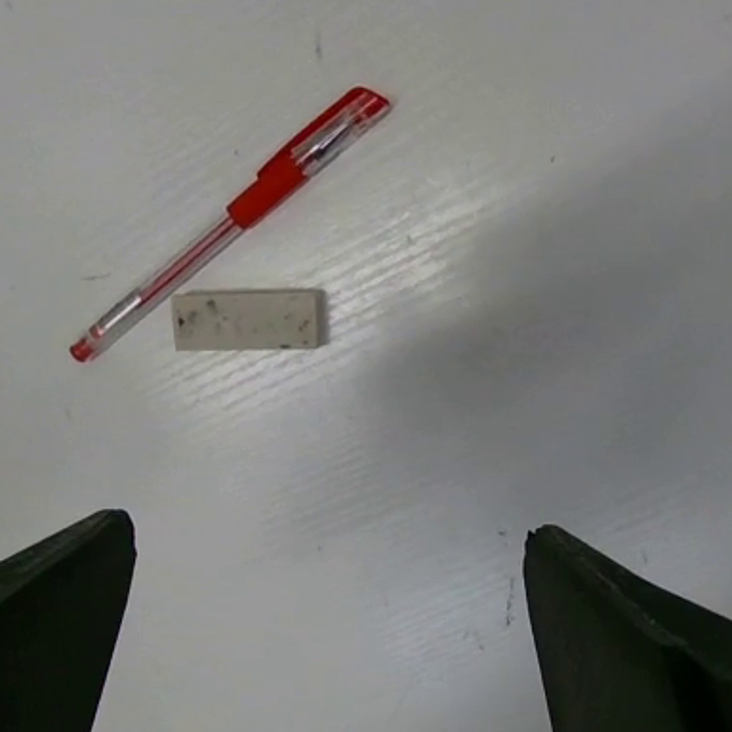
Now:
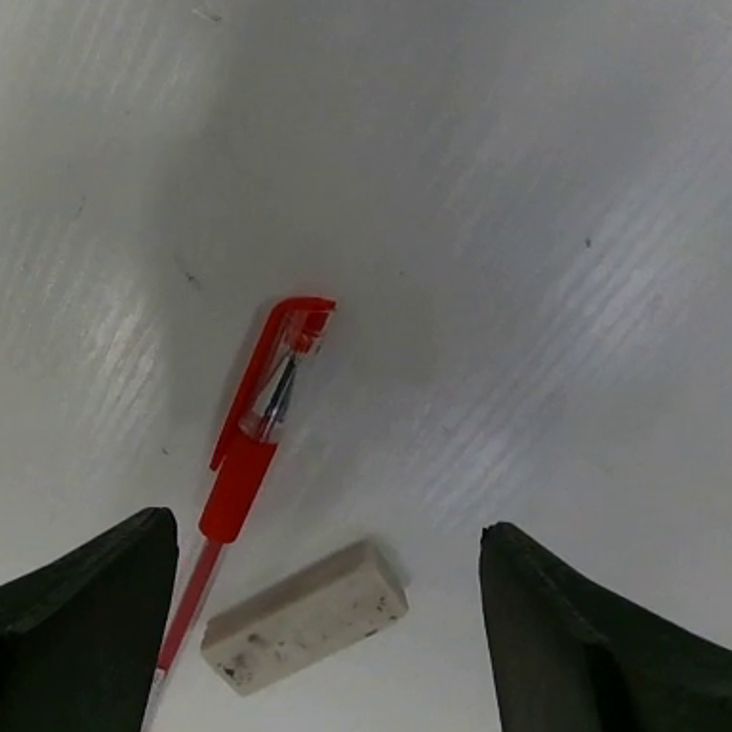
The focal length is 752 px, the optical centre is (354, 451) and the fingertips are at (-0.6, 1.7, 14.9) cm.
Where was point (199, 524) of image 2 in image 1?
[227, 205]
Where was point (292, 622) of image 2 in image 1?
[240, 305]
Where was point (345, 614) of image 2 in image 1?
[277, 320]
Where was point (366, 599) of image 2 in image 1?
[296, 315]
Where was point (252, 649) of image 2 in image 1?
[205, 311]
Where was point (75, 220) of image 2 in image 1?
out of view
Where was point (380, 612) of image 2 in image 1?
[299, 333]
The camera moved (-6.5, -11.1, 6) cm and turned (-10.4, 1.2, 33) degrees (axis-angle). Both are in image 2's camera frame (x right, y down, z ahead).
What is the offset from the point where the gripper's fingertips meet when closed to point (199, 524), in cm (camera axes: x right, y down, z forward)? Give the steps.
Same point in image 1: (227, 205)
Lens distortion: small
With the camera's turn undone = (227, 205) rotated by (10.4, -1.2, -33) degrees = (40, 175)
Shift in y = 175 - 524 = -349 px
Pixels from centre = 175 - 451 = -276 px
Depth = (focal length * move down - pixels from centre * move ahead) / shift = (752 * (-11.1) - (-276) * 6) / (-349) = (-8347.2 - (-1656)) / (-349) = -6691.2 / (-349) = 19.2 cm
Right of the camera = (x - centre x) * depth / focal length = (199 - 354) * 19.2 / 752 = -4.0 cm
Down from the camera = (y - centre y) * depth / focal length = (524 - 451) * 19.2 / 752 = 1.9 cm
Offset = (right, down, depth) - fingertips = (-4.0, 1.9, 19.2) - (-0.6, 1.7, 14.9) = (-3.4, 0.2, 4.3) cm
Would the fingertips close on that exact spot? no
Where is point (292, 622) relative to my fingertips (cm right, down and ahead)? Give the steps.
Same point in image 1: (240, 305)
Lens distortion: small
With the camera's turn undone = (240, 305) rotated by (10.4, -1.2, -33) degrees = (116, 260)
Shift in y = 260 - 622 = -362 px
Pixels from centre = 260 - 451 = -191 px
Depth = (focal length * move down - pixels from centre * move ahead) / shift = (752 * (-11.1) - (-191) * 6) / (-362) = (-8347.2 - (-1146)) / (-362) = -7201.2 / (-362) = 19.9 cm
Right of the camera = (x - centre x) * depth / focal length = (292 - 354) * 19.9 / 752 = -1.6 cm
Down from the camera = (y - centre y) * depth / focal length = (622 - 451) * 19.9 / 752 = 4.5 cm
Offset = (right, down, depth) - fingertips = (-1.6, 4.5, 19.9) - (-0.6, 1.7, 14.9) = (-1.0, 2.8, 5.0) cm
Would the fingertips close on that exact spot? no
